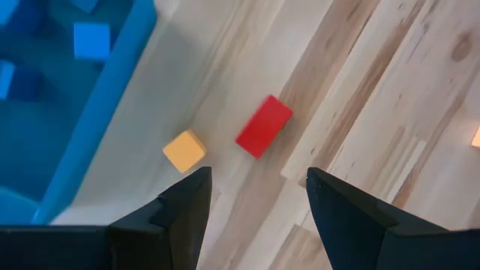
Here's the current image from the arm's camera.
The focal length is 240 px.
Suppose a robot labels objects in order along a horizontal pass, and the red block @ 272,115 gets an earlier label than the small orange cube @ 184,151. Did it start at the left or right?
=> Right
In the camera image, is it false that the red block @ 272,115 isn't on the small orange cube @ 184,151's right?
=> Yes
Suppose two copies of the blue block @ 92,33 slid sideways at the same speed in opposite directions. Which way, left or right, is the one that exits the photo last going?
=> Right
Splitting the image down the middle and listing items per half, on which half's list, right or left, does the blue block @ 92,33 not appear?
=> Right
